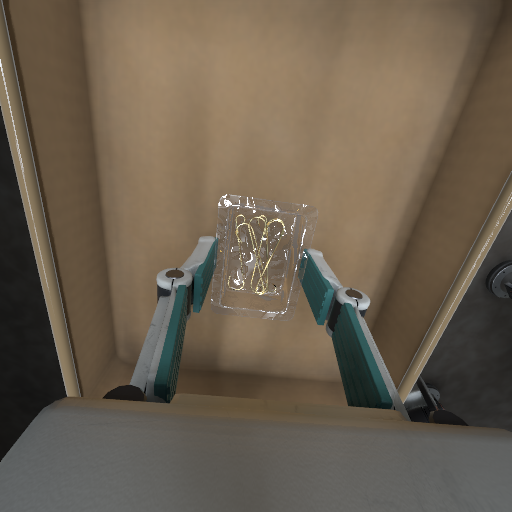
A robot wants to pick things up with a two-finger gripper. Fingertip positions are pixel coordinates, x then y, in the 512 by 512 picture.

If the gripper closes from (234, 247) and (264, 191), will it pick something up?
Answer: Yes

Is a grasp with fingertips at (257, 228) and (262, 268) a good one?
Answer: No

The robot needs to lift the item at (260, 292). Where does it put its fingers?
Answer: [[238, 246], [281, 252]]

